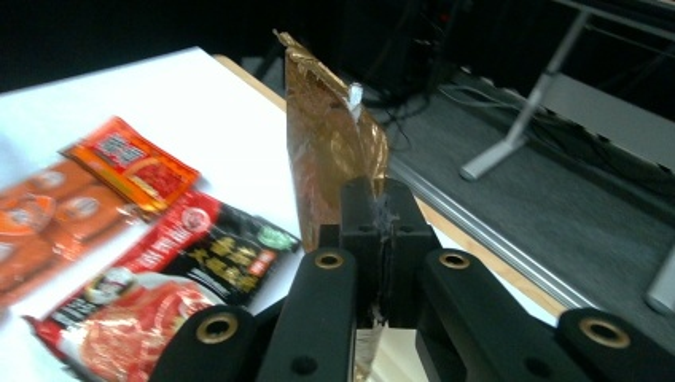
Judging by eye, pixel (242, 218) is 389 millimetres from the camera.
Given the pouch @ (330, 155) and pixel (26, 360), the farther one from the lens is pixel (26, 360).
From the lens, pixel (596, 94) is about 1313 millimetres away.
From where the picture was taken, pixel (672, 97) is about 1368 millimetres away.
Of pixel (554, 45) and pixel (59, 19), the camera is closer to pixel (59, 19).
